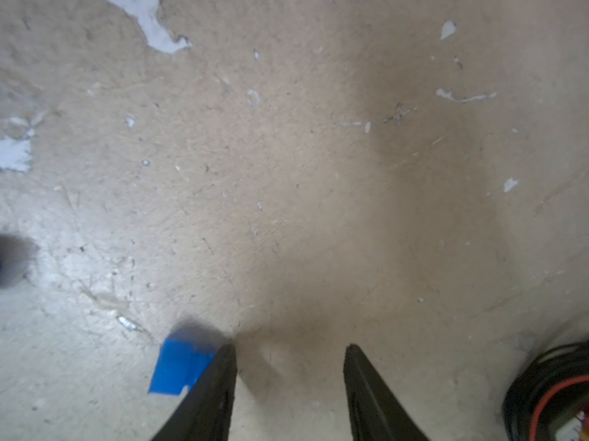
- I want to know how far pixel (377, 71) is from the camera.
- I'd say 9.4 centimetres.
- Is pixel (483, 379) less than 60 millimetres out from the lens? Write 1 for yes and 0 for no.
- 0
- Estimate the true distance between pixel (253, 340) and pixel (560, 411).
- Straight line: 16.7 centimetres.
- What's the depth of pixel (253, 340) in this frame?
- 10.1 centimetres from the camera.
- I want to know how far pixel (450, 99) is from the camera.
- Somewhere near 10.4 centimetres.
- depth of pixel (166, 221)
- Looks like 8.5 centimetres.
